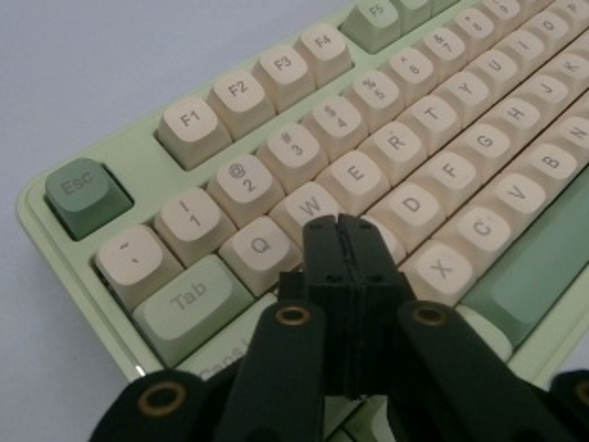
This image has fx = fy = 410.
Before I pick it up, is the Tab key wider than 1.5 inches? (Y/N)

N.

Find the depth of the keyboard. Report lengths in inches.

5 inches.

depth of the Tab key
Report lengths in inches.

4 inches.

